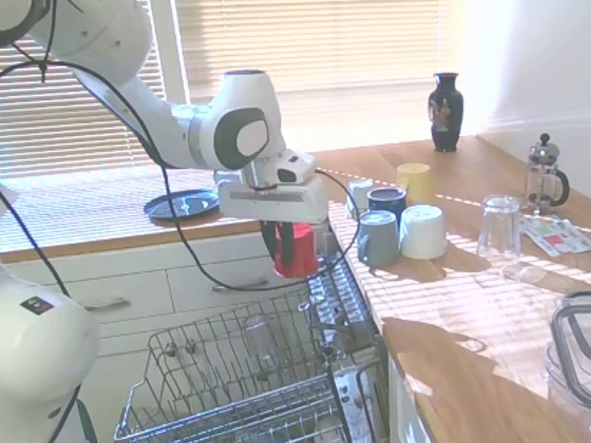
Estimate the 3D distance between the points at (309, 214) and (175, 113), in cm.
25.9
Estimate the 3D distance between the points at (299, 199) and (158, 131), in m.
0.241
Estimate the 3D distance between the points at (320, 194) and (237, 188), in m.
0.147
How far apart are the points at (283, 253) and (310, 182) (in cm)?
15.8
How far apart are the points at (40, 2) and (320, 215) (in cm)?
52.1
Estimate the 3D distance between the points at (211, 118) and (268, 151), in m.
0.125
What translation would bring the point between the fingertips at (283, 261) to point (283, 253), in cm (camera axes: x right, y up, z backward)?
0.3, 1.7, 2.7
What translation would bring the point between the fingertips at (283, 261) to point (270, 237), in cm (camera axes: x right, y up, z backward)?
-1.9, 4.5, 3.4
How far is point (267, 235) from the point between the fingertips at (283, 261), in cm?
6.2
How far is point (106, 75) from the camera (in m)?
0.634
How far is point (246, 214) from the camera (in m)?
0.980
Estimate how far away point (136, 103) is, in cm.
78.1
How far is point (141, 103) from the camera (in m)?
0.789
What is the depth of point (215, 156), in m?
0.790
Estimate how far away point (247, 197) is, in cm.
96.4
